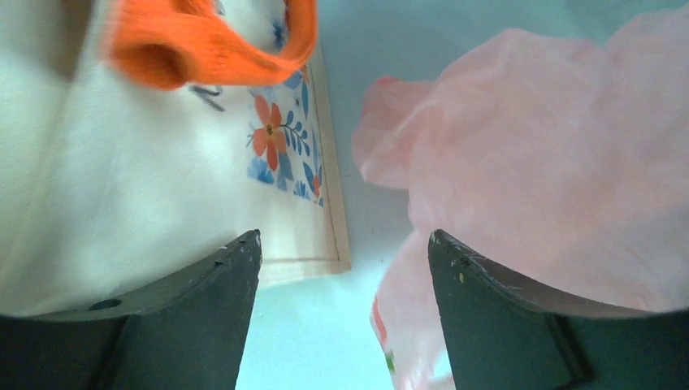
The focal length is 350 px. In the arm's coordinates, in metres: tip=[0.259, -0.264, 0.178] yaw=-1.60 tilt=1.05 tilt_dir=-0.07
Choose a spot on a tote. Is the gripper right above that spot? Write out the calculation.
Tote: at (140, 122)
Where the gripper would land: (334, 248)
Gap right in the picture ≈ -0.070 m
Gap up in the picture ≈ 0.038 m
Picture right, in the arm's axes = (cos(yaw), sin(yaw)) = (cos(-1.60), sin(-1.60)) = (-0.029, -1.000)
Picture up, in the arm's axes = (-sin(yaw), cos(yaw)) = (1.000, -0.029)
Move = gap right · picture right + gap up · picture up = -0.070 · (-0.029, -1.000) + 0.038 · (1.000, -0.029) = (0.040, 0.069) m
Goal = tip + move = (0.259, -0.264) + (0.040, 0.069) = (0.299, -0.195) m
Distance to move = √(0.040² + 0.069²) = 0.080 m
Lined up (within 0.02 m)? 0.080 ≥ 0.02, so no
